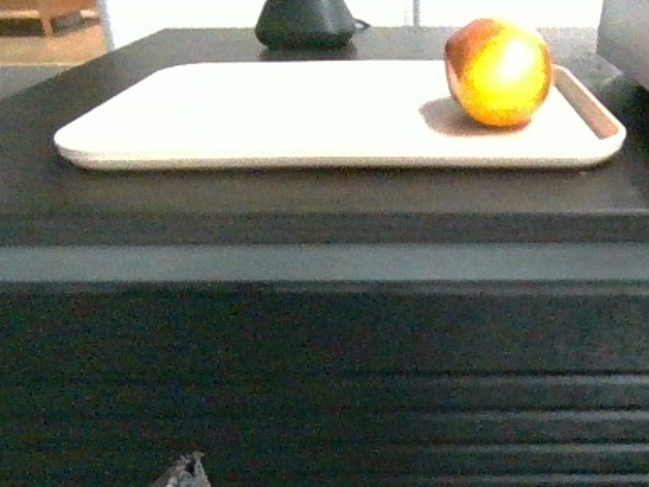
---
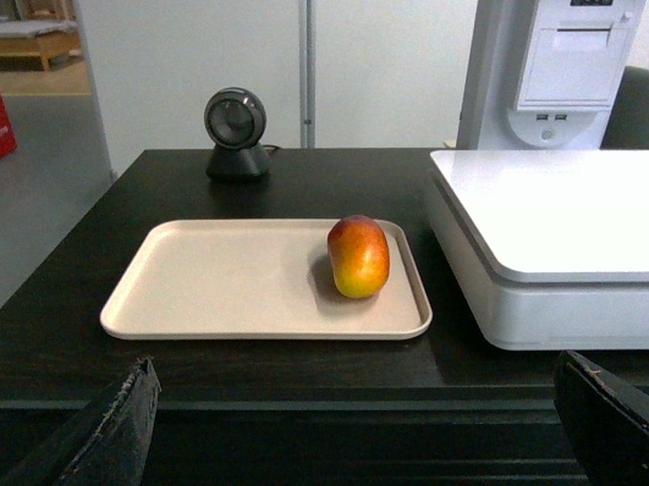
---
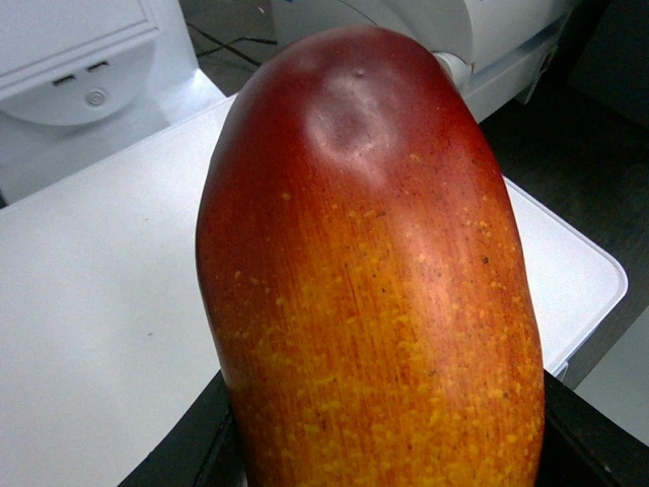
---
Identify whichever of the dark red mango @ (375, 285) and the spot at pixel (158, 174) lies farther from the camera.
Looks like the spot at pixel (158, 174).

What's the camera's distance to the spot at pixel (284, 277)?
Roughly 0.062 m from the viewpoint.

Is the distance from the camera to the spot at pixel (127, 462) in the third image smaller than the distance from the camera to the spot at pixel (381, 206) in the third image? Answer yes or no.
No

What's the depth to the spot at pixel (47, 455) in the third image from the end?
0.382 m from the camera.

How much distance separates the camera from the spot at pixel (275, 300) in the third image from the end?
That's 0.327 m.

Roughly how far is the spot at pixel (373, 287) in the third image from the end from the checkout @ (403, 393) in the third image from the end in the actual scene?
It comes to 0.059 m.

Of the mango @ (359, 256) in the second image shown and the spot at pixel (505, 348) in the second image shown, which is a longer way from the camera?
The mango @ (359, 256) in the second image shown is the farther one.

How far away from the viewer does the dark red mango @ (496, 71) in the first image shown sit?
About 0.386 m from the camera.

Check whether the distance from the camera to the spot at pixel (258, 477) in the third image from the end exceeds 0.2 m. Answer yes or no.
Yes

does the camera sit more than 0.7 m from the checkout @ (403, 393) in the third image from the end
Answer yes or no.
No

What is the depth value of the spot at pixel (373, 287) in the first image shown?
The spot at pixel (373, 287) in the first image shown sits about 0.319 m away.

